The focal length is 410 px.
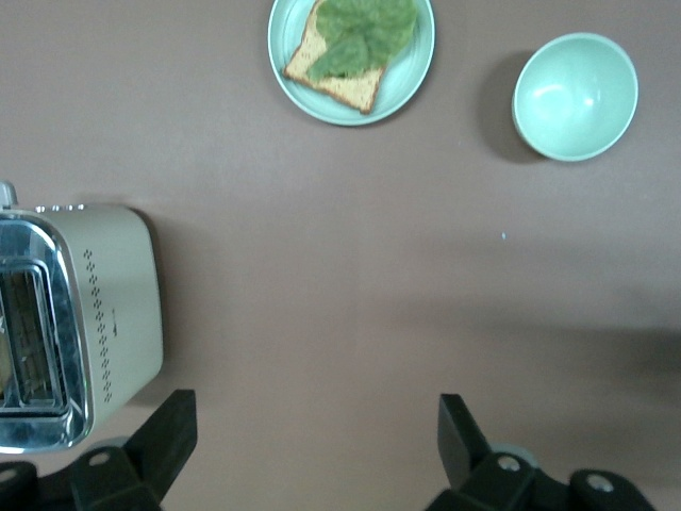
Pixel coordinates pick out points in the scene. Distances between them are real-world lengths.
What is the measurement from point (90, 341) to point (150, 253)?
156 mm

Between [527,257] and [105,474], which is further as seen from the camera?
[527,257]

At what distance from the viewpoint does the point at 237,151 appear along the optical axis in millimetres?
541

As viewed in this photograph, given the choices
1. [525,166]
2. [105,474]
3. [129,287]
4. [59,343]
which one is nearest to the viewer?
[105,474]

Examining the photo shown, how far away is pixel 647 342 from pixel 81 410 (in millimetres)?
699

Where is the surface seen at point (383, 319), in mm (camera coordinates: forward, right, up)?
(568, 55, -82)

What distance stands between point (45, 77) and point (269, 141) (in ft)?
1.01

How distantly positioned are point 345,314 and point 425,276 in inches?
4.74

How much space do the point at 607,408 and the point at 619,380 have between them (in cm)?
4.3

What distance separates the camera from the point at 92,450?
0.11 m

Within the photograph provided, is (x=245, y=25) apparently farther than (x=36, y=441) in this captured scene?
Yes

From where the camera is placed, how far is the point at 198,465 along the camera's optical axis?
62.0cm

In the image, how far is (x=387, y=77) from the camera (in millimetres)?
508

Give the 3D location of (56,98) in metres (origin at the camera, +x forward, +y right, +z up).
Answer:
(0.542, -0.380, 0.214)

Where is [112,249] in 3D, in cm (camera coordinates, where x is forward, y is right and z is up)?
(46.4, -26.2, 1.2)

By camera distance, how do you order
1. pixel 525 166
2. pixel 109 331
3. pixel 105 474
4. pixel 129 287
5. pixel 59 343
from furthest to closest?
pixel 525 166, pixel 129 287, pixel 109 331, pixel 59 343, pixel 105 474

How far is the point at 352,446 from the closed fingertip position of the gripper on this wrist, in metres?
0.49

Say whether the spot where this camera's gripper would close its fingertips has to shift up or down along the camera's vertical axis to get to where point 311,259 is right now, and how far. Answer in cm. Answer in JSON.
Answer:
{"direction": "up", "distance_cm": 6.3}

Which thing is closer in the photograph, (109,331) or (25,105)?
(109,331)

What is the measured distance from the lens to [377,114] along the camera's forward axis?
506 mm

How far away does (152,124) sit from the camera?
541 millimetres

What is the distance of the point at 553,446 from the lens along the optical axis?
58.5 cm

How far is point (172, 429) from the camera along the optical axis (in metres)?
0.13

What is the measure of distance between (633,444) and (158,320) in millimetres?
687

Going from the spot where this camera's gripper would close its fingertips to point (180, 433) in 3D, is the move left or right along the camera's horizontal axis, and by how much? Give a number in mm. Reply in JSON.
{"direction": "left", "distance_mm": 45}

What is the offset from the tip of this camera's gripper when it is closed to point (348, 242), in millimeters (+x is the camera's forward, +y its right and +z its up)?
(388, 16, 86)

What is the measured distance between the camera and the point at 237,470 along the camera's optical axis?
61.8 centimetres
